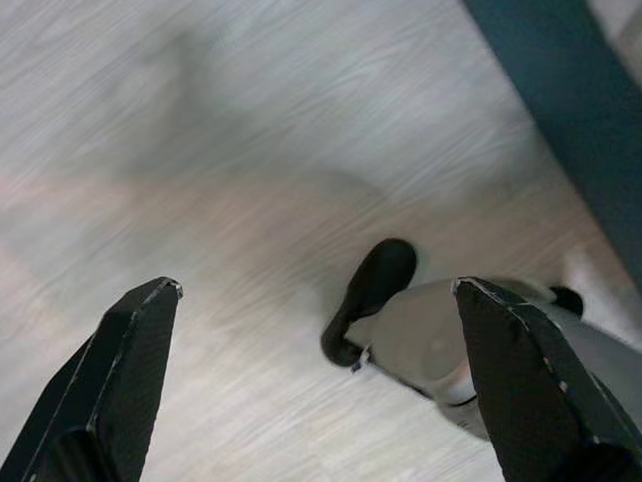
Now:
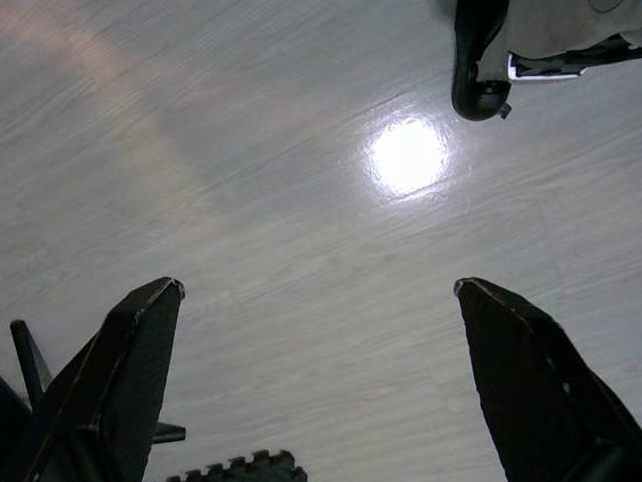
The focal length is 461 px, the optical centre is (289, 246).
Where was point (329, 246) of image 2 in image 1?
hidden
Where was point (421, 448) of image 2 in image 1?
out of view
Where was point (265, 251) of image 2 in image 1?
hidden
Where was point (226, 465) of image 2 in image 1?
out of view
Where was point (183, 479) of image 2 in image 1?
out of view
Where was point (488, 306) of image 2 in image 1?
on the gripper
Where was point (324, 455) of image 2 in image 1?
out of view
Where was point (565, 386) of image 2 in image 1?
on the gripper
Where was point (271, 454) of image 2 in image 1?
out of view
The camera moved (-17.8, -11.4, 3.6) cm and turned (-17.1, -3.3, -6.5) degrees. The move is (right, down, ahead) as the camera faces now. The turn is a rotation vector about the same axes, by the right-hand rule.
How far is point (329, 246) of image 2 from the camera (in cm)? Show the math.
Match in image 1: hidden, so can't triangulate
Depth ≈ 61.2 cm
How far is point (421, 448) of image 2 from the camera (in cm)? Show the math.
Match in image 1: out of view, so can't triangulate
Depth ≈ 68.1 cm
